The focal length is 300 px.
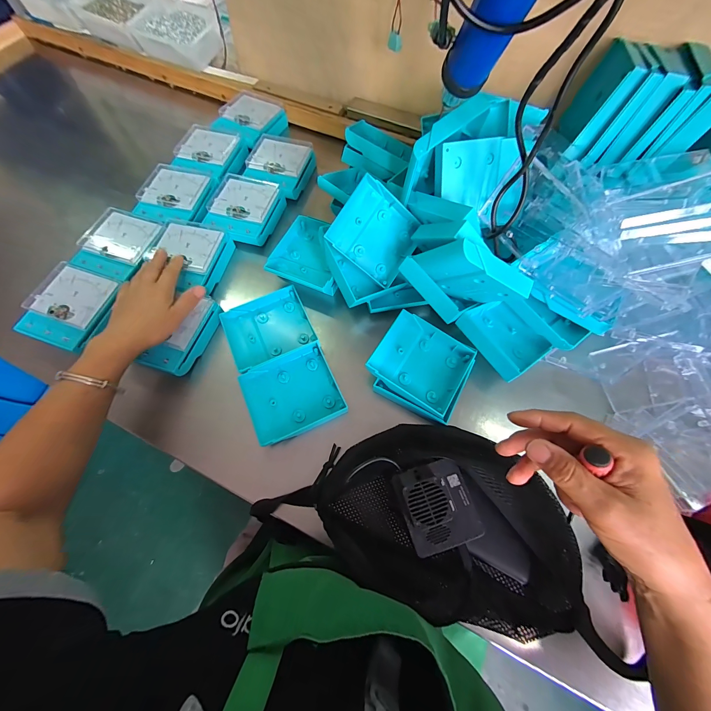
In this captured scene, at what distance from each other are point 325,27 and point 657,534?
2.580 feet

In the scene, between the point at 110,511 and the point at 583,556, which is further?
the point at 110,511

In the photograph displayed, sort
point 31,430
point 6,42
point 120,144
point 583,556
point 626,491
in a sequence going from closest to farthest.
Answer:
point 626,491 < point 31,430 < point 583,556 < point 6,42 < point 120,144

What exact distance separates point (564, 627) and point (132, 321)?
57.3 cm

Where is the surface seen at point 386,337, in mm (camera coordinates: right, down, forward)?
(40, -24, 396)

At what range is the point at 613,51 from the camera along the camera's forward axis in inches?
15.37

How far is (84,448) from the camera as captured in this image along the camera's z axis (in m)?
0.33

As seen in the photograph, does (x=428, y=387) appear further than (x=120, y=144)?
No

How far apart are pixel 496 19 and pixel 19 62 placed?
1.26 m

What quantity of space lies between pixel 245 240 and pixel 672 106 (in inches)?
22.15

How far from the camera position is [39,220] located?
3.533ft

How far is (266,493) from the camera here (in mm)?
362

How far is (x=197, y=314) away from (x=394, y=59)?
0.54 m

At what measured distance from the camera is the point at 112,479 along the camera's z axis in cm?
104.5

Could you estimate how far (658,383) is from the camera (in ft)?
1.33

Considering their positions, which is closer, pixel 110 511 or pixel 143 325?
pixel 143 325

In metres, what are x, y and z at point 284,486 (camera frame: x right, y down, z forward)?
(-0.086, 0.159, 0.363)

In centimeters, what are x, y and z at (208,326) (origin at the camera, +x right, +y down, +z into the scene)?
(-20.8, -4.1, 42.5)

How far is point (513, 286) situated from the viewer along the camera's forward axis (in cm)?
35.6

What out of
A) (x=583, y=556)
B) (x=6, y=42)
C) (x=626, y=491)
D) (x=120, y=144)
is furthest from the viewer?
(x=120, y=144)

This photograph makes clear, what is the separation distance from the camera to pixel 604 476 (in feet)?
0.66

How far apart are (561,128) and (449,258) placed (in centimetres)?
32.7

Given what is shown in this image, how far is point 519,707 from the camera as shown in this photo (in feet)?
2.76
